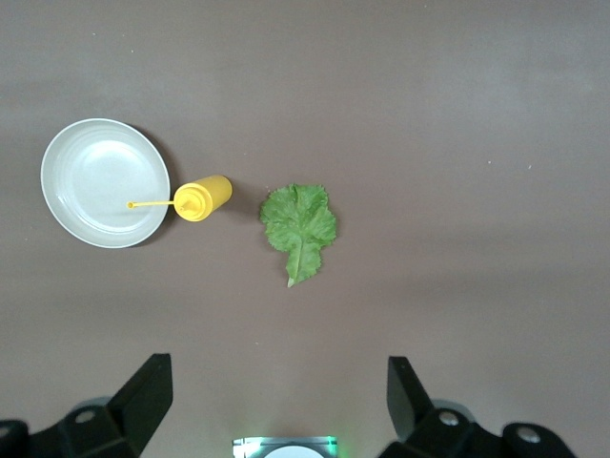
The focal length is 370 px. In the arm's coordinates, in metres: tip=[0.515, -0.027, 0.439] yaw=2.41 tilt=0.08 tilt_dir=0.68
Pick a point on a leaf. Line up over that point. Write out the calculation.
Leaf: pixel (297, 218)
Where the gripper would land: (300, 217)
Gap right in the picture ≈ -0.005 m
Gap up in the picture ≈ -0.003 m
Picture right, in the arm's axes = (cos(yaw), sin(yaw)) = (cos(2.41), sin(2.41)) = (-0.744, 0.668)
Picture up, in the arm's axes = (-sin(yaw), cos(yaw)) = (-0.668, -0.744)
Move = gap right × picture right + gap up × picture up = -0.005 × (-0.744, 0.668) + (-0.003) × (-0.668, -0.744) = (0.006, -0.001) m
Target = tip + move = (0.515, -0.027) + (0.006, -0.001) = (0.521, -0.028) m
Distance to move = √(0.006² + (-0.001)²) = 0.006 m
Lined up already (within 0.02 m)? 0.006 < 0.02, so yes
